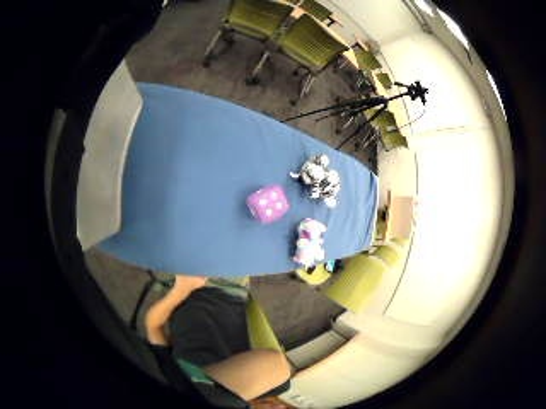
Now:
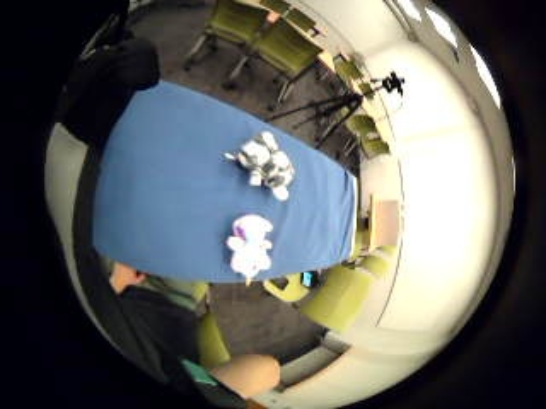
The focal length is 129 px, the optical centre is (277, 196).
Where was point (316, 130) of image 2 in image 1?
[336, 122]
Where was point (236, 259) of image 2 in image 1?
[303, 255]
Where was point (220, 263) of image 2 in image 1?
[286, 259]
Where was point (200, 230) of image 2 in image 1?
[274, 235]
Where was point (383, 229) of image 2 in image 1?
[397, 222]
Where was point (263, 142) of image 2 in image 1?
[320, 163]
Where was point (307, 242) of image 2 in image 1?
[341, 237]
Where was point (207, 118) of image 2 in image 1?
[272, 139]
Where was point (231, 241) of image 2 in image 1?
[300, 241]
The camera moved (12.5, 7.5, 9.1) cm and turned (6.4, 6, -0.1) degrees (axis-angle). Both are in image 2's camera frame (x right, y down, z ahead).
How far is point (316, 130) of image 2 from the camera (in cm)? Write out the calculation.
Same point in image 1: (336, 122)
Lens distortion: too large to triangulate
Depth ≈ 173.2 cm
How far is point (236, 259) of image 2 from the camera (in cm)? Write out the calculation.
Same point in image 1: (303, 255)
Lens distortion: too large to triangulate
Depth ≈ 24.4 cm
